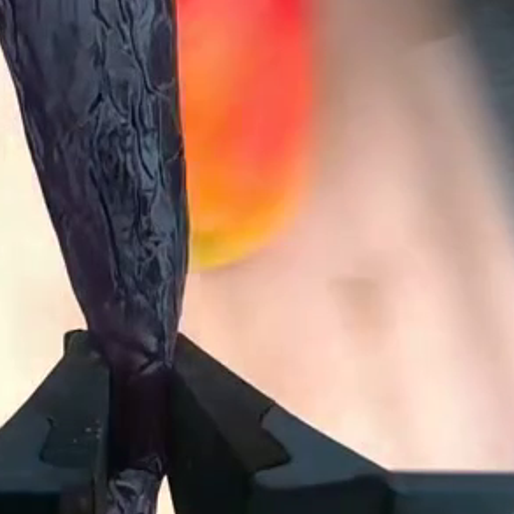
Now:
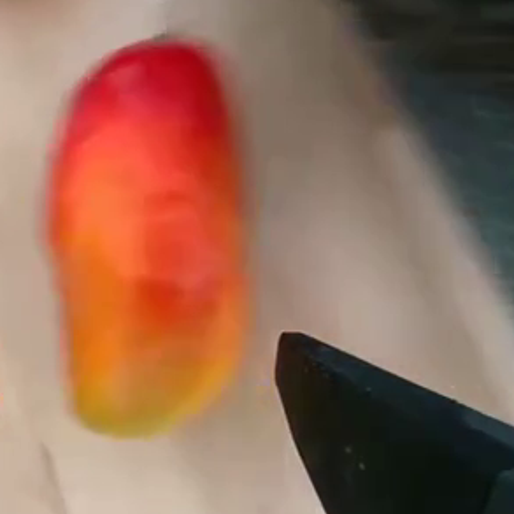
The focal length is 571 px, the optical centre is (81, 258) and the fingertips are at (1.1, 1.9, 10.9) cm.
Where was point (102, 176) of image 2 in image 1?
[206, 27]
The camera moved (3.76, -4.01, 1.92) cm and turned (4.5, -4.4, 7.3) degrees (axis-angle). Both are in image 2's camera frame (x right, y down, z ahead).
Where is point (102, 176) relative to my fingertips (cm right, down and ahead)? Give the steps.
In image 1: (206, 27)
Lens distortion: small
With the camera's turn undone = (206, 27) rotated by (-4.5, 4.4, -7.3) degrees = (221, 58)
Shift in x = 221 - 102 = 119 px
Pixels from centre = 221 - 81 = 140 px
Depth = (focal length · move right - pixels from centre · move ahead) / shift = (571 · 3.76 - 140 · 1.92) / 119 = (2146.96 - 268.8) / 119 = 1878.16 / 119 = 15.8 cm
Right of the camera = (x - centre x) · depth / focal length = (102 - 81) · 15.8 / 571 = 0.6 cm
Down from the camera = (y - centre y) · depth / focal length = (176 - 258) · 15.8 / 571 = -2.3 cm
From the fingertips = (right, down, depth) - fingertips = (0.6, -2.3, 15.8) - (1.1, 1.9, 10.9) = (-0.5, -4.2, 4.9) cm
Would closing now pinch that exact spot? no
